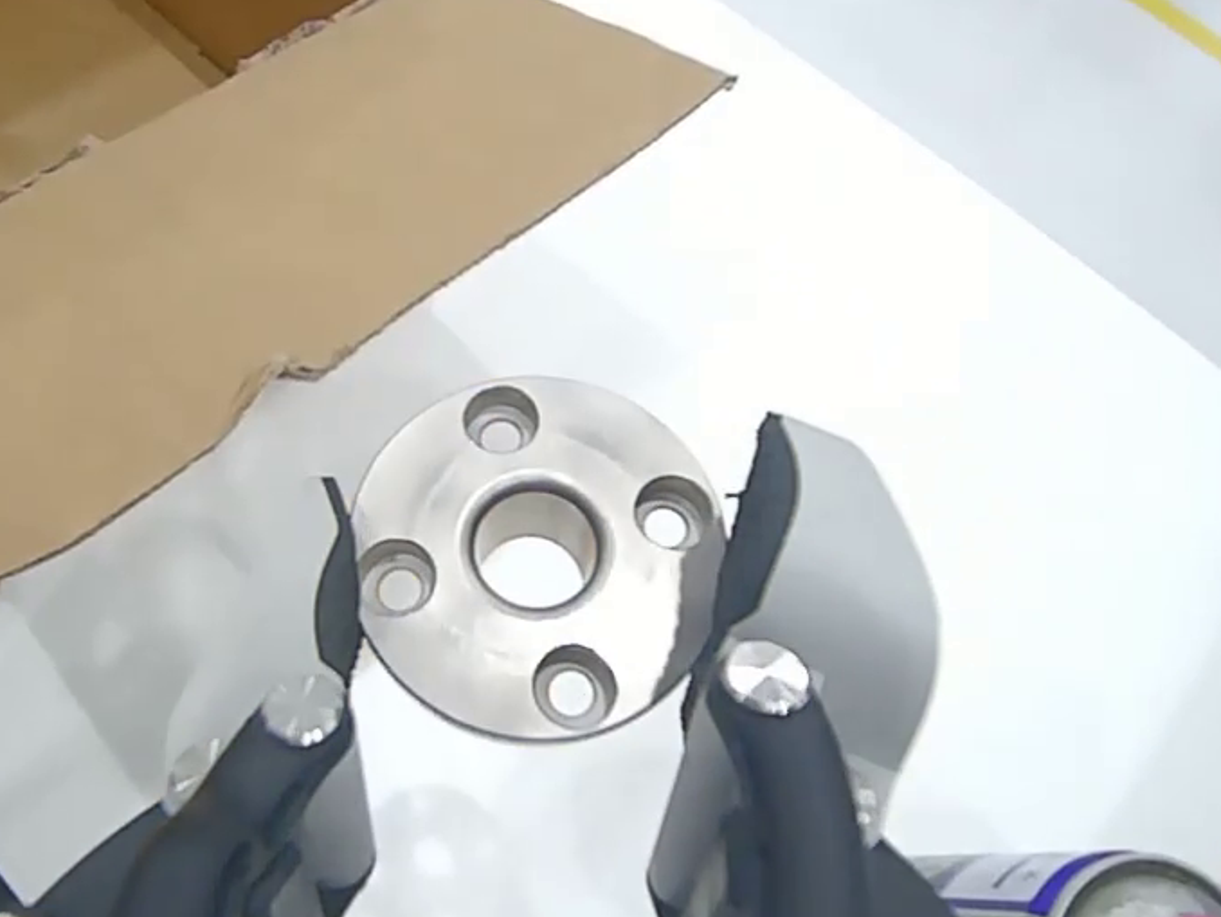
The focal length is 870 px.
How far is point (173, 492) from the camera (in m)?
0.381
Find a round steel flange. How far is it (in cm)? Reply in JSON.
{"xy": [539, 539], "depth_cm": 13.2}
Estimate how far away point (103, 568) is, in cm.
36.6
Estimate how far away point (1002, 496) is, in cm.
41.1
